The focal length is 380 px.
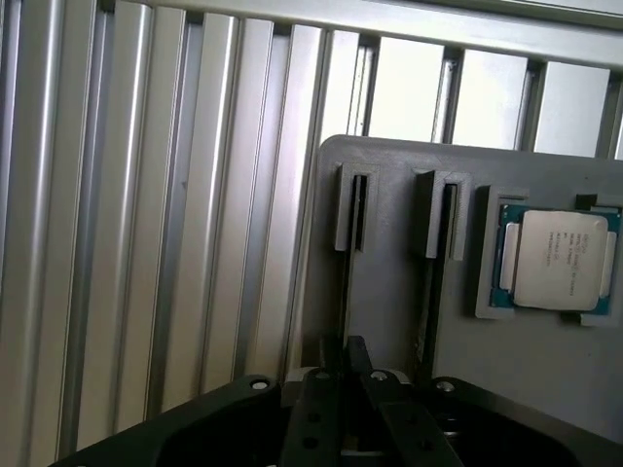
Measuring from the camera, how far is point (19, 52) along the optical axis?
6.78 inches

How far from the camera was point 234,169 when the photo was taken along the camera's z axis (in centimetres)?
17.8

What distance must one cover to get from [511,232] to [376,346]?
0.077 meters

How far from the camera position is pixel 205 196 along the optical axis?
0.178m

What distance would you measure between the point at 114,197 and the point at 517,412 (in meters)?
0.175

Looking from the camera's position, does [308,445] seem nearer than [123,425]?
Yes

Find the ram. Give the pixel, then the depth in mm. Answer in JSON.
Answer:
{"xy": [347, 292], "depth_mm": 154}

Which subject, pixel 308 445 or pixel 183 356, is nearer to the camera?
pixel 308 445

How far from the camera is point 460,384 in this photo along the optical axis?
4.07 inches

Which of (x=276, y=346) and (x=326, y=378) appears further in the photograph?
(x=276, y=346)

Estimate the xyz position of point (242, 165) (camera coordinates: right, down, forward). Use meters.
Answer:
(-0.031, -0.034, 0.178)

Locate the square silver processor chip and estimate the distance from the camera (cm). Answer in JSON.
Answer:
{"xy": [557, 257], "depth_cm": 16.0}

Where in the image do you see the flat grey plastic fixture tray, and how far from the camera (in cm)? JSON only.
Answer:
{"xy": [389, 322], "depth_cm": 17.4}

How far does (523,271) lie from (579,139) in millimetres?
74

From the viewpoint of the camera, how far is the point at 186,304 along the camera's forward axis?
180 mm

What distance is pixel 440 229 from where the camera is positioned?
0.495 feet

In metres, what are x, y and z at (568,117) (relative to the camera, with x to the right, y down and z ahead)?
(0.121, -0.057, 0.179)

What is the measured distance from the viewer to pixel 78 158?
176 mm

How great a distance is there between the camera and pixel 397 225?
0.172 meters

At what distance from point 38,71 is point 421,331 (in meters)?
0.209
